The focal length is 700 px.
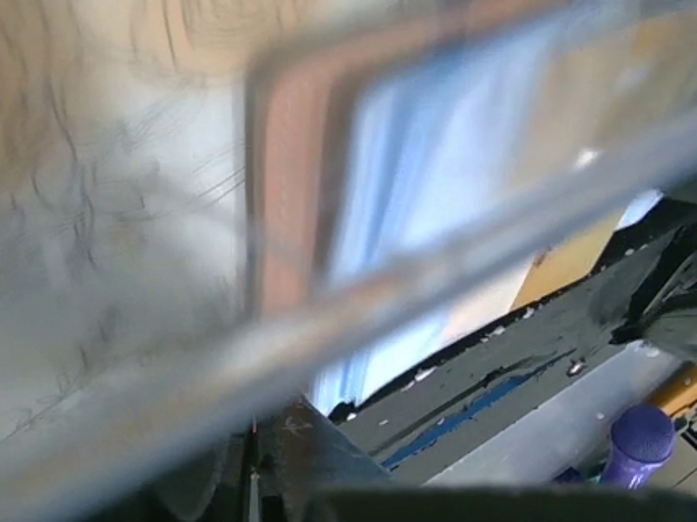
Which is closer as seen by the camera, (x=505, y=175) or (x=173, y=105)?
(x=173, y=105)

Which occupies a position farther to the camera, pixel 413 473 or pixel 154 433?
pixel 413 473

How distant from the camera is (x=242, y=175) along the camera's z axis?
110 mm

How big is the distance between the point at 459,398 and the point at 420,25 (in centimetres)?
19.3

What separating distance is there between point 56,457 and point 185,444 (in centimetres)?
5.8

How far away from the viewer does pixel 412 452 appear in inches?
11.46

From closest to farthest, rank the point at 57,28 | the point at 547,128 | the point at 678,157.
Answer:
the point at 57,28 < the point at 547,128 < the point at 678,157

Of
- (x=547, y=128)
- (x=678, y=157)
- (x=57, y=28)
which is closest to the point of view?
(x=57, y=28)

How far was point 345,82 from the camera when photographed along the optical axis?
0.111m

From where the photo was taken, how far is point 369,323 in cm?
17.9

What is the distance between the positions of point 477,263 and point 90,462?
0.365 ft

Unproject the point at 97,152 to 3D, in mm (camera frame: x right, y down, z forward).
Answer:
(-33, -14, 89)

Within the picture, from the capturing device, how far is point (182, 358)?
0.135 m

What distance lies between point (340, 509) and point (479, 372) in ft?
0.806

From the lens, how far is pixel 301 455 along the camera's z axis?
0.083m

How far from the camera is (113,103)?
0.279 feet

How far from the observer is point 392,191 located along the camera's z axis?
142 mm

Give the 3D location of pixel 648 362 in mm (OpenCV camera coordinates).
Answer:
(210, 72, 523)

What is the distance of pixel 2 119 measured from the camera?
7.6 centimetres

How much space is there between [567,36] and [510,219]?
0.180 feet

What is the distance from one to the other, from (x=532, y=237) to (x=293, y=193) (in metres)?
0.102

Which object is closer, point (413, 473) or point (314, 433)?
point (314, 433)

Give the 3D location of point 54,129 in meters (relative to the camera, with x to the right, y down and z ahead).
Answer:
(-0.036, -0.016, 0.082)
